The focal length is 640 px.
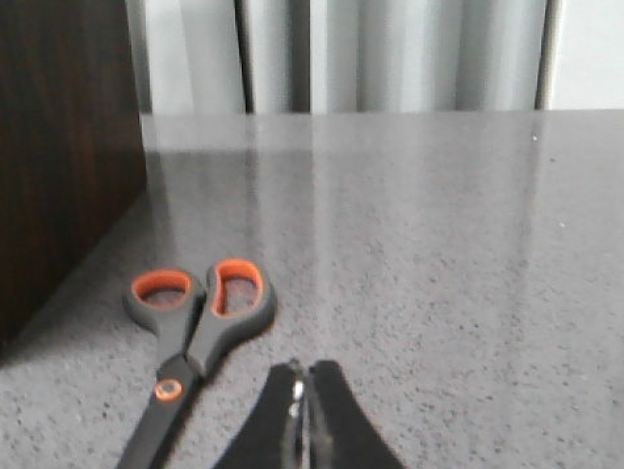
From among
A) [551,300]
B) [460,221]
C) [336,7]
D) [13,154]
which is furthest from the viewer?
[336,7]

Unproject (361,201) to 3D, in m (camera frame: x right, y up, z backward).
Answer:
(0.038, 0.025, -0.486)

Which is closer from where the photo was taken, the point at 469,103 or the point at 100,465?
the point at 100,465

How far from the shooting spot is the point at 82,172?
384 millimetres

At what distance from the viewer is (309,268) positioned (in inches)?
15.01

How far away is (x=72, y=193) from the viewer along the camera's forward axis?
373mm

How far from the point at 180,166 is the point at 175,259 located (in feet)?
0.65

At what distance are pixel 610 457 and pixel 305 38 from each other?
0.59 metres

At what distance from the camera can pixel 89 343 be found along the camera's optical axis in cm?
30.9

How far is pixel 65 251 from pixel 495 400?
0.802 feet

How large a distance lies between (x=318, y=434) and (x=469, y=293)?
0.899 feet

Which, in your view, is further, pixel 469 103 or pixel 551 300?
pixel 469 103

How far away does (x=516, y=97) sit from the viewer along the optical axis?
0.73 meters

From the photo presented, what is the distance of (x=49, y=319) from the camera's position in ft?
1.07

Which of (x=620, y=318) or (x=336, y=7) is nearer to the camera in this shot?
(x=620, y=318)

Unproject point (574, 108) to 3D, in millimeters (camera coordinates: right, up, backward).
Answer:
(299, 143, -740)

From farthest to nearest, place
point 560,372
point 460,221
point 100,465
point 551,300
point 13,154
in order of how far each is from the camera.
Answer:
1. point 460,221
2. point 551,300
3. point 13,154
4. point 560,372
5. point 100,465

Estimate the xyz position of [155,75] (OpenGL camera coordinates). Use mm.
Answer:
(-178, 181, -733)

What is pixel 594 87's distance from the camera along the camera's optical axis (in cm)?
72.5

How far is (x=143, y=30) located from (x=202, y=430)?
56.9cm

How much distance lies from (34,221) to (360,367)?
0.18 meters

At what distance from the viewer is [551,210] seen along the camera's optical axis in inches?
18.11

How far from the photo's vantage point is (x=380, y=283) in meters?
0.36
